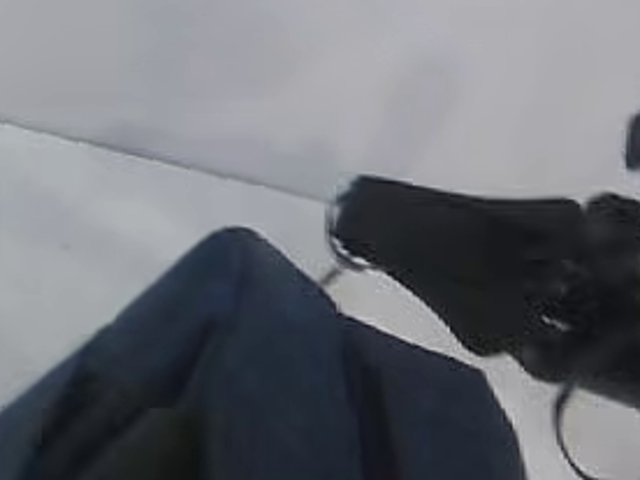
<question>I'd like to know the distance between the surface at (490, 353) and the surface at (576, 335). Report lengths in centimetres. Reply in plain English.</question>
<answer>Just about 3.0 centimeters.</answer>
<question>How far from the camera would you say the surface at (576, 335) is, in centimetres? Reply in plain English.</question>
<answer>Roughly 34.9 centimeters.</answer>
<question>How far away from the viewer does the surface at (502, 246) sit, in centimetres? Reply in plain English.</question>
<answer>I'd estimate 35.0 centimeters.</answer>
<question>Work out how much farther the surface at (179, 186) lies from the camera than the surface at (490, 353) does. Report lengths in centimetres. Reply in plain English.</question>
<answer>The surface at (179, 186) is farther by 17.9 centimeters.</answer>
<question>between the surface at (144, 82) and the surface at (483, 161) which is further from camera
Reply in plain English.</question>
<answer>The more distant is the surface at (483, 161).</answer>
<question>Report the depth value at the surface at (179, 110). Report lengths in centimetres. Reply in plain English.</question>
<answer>Depth: 54.8 centimeters.</answer>
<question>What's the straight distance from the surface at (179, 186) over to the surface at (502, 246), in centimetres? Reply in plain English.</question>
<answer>Just about 23.1 centimeters.</answer>
